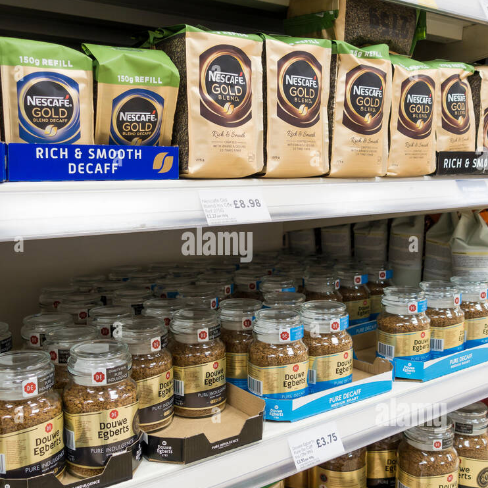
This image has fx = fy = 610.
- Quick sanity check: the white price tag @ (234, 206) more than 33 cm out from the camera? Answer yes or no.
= Yes
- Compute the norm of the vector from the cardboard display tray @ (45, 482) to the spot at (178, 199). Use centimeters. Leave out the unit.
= 33.0
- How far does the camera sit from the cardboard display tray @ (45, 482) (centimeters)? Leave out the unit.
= 62.6
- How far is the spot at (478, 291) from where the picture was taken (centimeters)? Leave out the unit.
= 105.3
